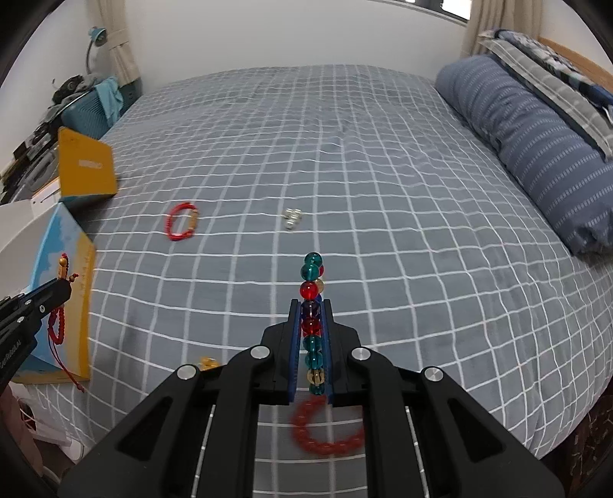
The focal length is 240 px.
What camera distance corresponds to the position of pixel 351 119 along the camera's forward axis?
56.4cm

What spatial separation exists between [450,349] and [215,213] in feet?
1.166

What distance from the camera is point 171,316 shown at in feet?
0.741

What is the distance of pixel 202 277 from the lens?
25.6cm

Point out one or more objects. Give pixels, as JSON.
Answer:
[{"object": "chunky red round-bead bracelet", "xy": [328, 429]}]

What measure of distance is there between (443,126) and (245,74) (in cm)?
81.8

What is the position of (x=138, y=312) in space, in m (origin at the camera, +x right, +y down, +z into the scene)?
(-0.213, 0.077, 0.223)

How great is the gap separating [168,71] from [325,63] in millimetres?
800

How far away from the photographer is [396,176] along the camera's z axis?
0.395 metres

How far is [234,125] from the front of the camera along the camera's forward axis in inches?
21.58

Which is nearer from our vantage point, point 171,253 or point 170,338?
point 170,338

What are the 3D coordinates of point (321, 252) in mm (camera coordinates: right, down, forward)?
(10, 3, 280)

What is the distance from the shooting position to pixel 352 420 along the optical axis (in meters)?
0.170

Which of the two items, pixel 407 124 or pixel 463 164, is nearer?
pixel 463 164

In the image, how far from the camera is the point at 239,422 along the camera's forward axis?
0.043m

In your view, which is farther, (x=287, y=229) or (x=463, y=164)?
(x=463, y=164)

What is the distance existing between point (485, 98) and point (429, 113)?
0.732ft

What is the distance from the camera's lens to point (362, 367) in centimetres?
6.7
